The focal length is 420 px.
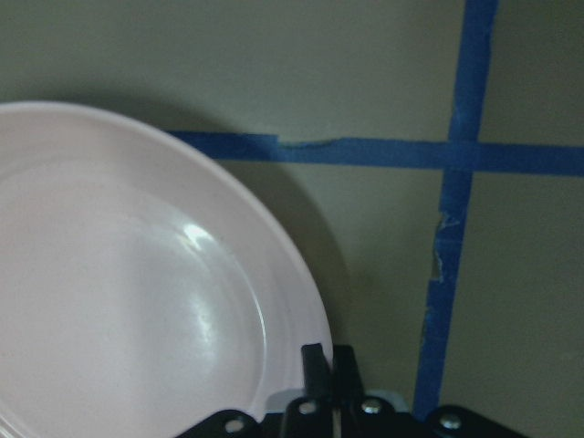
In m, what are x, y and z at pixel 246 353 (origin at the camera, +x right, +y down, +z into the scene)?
(-0.021, 0.057, 0.177)

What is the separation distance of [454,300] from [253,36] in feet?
0.414

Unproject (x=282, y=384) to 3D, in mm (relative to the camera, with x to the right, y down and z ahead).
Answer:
(-6, 68, 173)

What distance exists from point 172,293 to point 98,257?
0.111 feet

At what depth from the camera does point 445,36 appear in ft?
0.470

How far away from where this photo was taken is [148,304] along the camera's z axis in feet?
0.577

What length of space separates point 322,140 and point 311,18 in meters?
0.042

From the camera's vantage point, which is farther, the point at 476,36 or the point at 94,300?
the point at 94,300

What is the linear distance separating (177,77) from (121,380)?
0.438ft

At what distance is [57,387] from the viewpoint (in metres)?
0.195

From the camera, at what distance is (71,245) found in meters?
0.173

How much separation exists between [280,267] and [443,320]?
7.0 centimetres

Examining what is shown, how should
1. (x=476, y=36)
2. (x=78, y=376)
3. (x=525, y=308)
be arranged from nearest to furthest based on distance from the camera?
(x=476, y=36)
(x=525, y=308)
(x=78, y=376)

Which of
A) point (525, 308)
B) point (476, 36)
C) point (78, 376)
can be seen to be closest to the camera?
point (476, 36)

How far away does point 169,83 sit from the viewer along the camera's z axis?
0.159 metres

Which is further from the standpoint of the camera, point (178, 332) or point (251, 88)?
point (178, 332)

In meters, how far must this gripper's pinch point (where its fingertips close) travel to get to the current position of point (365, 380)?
0.030

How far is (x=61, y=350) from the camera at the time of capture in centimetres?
19.0

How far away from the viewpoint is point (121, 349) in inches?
7.25

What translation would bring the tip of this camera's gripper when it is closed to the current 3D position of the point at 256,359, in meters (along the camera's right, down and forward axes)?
(-0.028, 0.000, 0.015)

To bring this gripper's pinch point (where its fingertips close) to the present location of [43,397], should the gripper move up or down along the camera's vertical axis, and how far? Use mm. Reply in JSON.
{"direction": "down", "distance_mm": 26}

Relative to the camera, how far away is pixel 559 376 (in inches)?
6.67

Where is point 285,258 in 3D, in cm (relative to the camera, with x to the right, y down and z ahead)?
(-0.4, 1.5, 15.3)

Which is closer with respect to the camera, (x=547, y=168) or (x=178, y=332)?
(x=547, y=168)

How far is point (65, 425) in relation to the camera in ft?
0.650

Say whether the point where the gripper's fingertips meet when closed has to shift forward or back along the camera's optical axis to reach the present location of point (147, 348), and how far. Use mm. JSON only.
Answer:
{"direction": "forward", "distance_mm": 22}

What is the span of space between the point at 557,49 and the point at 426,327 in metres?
0.111
